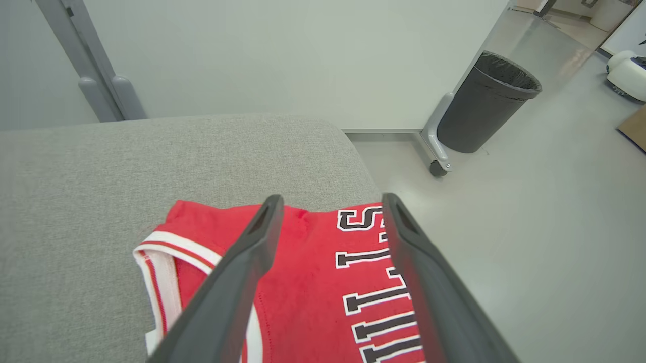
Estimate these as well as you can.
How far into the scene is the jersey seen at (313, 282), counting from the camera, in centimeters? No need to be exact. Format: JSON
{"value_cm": 19}
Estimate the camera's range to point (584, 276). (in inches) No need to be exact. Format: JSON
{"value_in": 31}
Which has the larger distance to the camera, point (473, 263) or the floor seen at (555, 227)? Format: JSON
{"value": "floor seen at (555, 227)"}
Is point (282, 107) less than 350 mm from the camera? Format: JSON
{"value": false}
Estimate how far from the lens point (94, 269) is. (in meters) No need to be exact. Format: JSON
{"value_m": 0.21}
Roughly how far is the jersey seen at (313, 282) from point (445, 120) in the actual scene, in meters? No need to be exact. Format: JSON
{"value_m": 1.01}
